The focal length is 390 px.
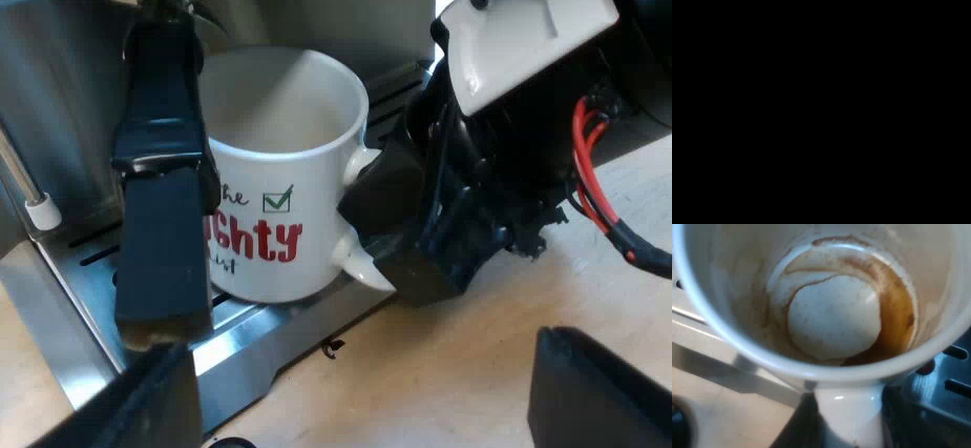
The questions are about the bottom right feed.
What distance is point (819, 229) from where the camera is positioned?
150 mm

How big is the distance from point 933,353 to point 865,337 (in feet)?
0.232

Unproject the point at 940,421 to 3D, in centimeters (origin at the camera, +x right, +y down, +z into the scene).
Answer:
(5.4, 3.9, 17.7)

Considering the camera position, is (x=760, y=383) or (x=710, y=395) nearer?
(x=760, y=383)

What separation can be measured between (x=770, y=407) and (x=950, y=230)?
0.157 m

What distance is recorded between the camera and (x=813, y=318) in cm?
16.0

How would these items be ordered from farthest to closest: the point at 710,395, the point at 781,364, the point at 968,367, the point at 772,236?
the point at 710,395 → the point at 968,367 → the point at 772,236 → the point at 781,364

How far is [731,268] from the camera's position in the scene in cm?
12.4

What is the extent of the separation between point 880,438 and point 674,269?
0.152 meters

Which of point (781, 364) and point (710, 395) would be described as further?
point (710, 395)

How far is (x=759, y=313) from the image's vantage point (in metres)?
0.146

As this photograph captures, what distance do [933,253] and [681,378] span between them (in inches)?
6.97

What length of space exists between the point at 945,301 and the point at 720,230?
0.072 m

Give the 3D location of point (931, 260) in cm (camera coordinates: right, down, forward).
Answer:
(3.8, -2.6, 13.4)

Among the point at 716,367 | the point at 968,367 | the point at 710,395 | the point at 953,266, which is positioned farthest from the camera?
the point at 710,395

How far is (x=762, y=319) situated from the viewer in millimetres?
147

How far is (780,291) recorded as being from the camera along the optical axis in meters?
0.155

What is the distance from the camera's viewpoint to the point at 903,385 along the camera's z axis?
0.595ft

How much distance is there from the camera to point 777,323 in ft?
0.508

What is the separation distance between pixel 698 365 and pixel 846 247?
0.108 meters

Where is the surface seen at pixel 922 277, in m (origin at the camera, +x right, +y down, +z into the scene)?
(0.037, -0.022, 0.142)

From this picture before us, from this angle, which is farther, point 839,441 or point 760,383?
point 760,383

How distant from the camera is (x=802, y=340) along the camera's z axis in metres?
0.158
